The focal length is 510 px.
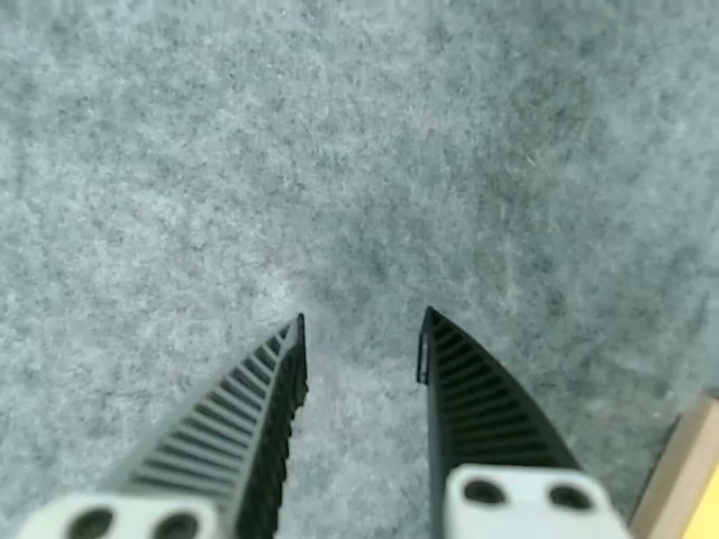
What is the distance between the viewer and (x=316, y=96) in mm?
136

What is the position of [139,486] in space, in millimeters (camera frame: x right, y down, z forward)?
(-33, 32, 76)

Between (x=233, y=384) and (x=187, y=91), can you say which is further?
(x=187, y=91)

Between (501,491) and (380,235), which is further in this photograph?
(380,235)

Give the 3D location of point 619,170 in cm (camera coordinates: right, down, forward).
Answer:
(7.5, -2.9, 14.6)

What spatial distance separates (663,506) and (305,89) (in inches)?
6.56

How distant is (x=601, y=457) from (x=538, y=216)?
0.261 ft

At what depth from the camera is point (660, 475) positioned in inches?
6.38

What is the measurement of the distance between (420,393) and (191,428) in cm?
7.9

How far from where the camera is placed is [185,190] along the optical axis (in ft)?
0.447

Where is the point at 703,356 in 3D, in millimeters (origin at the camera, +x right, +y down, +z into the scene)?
(107, 26, 157)

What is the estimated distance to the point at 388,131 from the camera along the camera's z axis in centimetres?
13.9

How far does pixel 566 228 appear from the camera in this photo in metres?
0.147

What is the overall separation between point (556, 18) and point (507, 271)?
0.070m

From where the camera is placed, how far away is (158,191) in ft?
0.445

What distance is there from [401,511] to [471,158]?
10.8 centimetres

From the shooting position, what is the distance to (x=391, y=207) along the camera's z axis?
142 mm

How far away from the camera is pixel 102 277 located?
0.459 ft

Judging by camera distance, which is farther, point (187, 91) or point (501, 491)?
point (187, 91)

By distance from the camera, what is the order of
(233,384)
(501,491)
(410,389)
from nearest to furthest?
(501,491) < (233,384) < (410,389)

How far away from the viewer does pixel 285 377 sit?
106mm

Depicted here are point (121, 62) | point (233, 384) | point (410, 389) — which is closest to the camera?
point (233, 384)

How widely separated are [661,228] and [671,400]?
0.054 metres
